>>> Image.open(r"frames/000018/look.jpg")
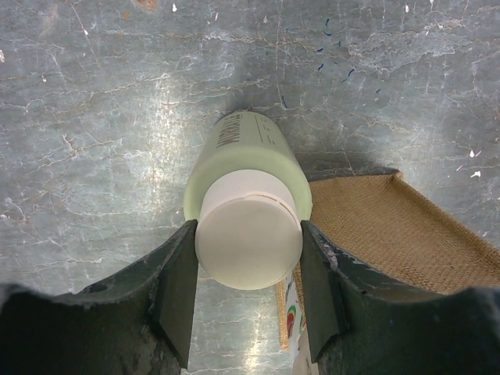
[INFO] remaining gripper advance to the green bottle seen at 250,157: 0.030m
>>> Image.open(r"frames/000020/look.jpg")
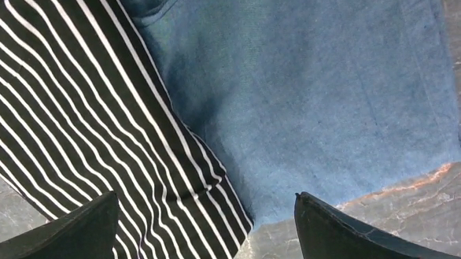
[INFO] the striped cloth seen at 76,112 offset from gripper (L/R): 0.078m left
